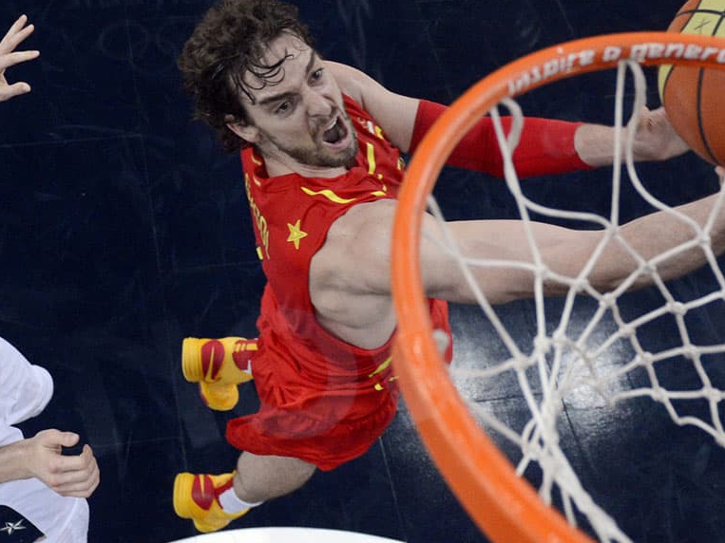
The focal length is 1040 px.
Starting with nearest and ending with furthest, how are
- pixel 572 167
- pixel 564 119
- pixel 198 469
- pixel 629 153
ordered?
pixel 629 153 < pixel 572 167 < pixel 198 469 < pixel 564 119

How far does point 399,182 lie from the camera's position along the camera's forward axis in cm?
292

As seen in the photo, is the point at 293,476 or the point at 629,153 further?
the point at 293,476

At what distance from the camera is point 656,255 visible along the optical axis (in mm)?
2240

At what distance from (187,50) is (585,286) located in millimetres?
1291

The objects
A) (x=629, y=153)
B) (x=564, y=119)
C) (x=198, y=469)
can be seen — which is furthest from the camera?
(x=564, y=119)

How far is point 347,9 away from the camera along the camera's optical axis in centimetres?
495

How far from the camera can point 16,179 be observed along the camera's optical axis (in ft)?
14.0

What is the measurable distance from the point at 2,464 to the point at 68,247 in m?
1.64

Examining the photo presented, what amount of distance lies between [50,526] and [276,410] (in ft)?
2.44

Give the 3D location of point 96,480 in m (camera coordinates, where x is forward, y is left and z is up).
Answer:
(2.60, 0.67, -0.52)

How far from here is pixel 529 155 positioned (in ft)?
9.58

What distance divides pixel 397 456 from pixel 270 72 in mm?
1580

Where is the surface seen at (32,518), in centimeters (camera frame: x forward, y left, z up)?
(300, 96, -72)

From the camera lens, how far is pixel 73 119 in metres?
4.46

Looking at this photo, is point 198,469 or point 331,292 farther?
point 198,469

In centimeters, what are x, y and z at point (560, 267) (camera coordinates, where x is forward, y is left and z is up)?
(227, -43, 1)

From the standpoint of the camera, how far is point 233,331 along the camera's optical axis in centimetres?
391

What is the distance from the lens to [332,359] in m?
2.99

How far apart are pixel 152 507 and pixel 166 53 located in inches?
84.7

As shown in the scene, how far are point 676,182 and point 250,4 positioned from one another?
2.33 metres

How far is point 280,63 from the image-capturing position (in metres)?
2.69

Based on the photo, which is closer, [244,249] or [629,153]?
[629,153]
